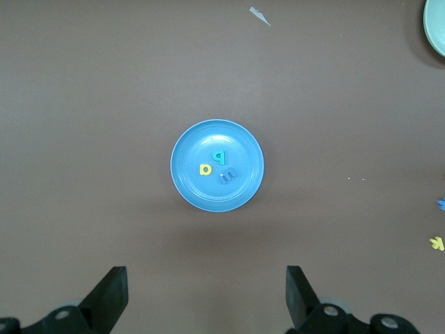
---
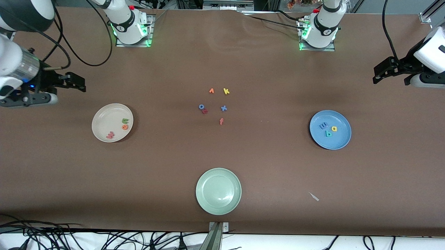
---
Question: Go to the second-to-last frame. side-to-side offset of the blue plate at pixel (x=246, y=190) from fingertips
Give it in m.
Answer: right 0.055

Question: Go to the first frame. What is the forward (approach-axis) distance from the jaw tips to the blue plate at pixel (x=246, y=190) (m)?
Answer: 0.422

